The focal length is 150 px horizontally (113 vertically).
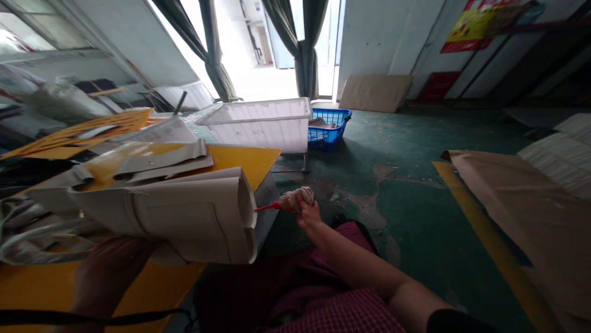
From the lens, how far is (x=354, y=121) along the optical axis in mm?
2367

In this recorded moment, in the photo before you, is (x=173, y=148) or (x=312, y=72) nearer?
(x=173, y=148)

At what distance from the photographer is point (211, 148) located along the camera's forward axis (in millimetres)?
747

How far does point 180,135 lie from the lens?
1.477 metres

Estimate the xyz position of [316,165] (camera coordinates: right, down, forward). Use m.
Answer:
(0.186, -0.039, 1.527)

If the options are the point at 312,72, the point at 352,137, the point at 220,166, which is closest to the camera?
the point at 220,166

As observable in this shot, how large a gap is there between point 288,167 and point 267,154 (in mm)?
897

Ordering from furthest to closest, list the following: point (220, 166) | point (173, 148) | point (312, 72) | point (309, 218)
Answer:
point (312, 72) > point (173, 148) > point (220, 166) > point (309, 218)

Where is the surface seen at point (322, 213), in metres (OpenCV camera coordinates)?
(0.178, 0.444, 1.070)

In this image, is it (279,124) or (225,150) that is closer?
(225,150)

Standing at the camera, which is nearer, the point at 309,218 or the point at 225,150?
the point at 309,218

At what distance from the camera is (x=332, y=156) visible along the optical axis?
165.5 cm

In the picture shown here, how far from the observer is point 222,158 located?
0.658m

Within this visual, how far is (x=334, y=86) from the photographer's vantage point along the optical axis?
10.273 feet

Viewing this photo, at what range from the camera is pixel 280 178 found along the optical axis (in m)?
1.382

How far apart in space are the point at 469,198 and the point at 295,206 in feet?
4.724

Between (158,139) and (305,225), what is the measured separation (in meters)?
1.711

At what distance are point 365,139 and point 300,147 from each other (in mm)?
1255

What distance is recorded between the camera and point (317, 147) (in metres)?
1.682

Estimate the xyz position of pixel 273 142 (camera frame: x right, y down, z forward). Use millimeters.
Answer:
(-174, -235, 1028)

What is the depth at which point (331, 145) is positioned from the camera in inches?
63.03

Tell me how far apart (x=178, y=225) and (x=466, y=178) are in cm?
175.8

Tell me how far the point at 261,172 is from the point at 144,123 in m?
1.754
